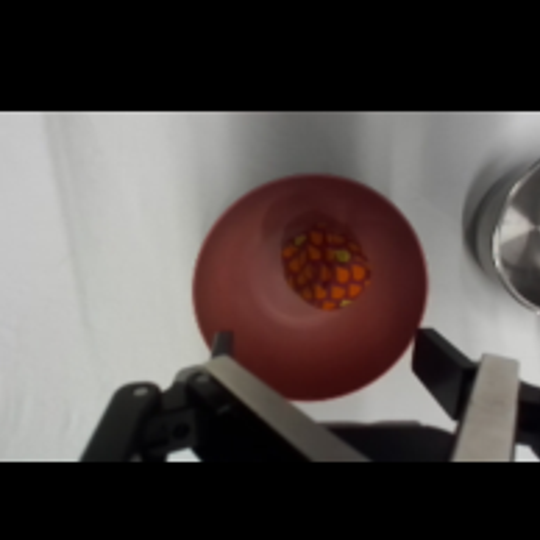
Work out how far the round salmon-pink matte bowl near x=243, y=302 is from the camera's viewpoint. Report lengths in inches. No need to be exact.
About 12 inches.
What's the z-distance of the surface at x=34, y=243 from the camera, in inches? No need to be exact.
About 12 inches.
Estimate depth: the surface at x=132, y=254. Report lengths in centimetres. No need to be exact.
About 30 centimetres.
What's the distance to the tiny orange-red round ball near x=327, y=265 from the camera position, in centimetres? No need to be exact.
About 30 centimetres.
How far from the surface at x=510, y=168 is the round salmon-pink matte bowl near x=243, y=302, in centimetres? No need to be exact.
About 25 centimetres.
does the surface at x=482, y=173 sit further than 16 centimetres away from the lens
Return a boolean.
True
